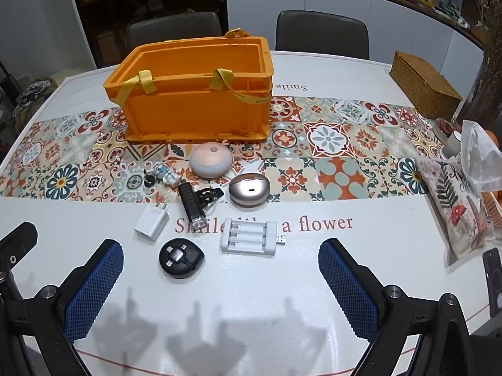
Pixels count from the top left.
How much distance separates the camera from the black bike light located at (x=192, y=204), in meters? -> I'd say 0.344 m.
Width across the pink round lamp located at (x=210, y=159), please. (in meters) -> roughly 0.073 m
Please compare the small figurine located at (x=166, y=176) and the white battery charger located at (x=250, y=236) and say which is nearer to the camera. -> It looks like the white battery charger is nearer.
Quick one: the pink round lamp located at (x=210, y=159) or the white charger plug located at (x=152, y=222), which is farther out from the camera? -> My answer is the pink round lamp.
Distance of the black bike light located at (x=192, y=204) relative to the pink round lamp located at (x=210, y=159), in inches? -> Looks like 3.4 in.
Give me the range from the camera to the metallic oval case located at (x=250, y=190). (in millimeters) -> Roughly 352 mm from the viewpoint.
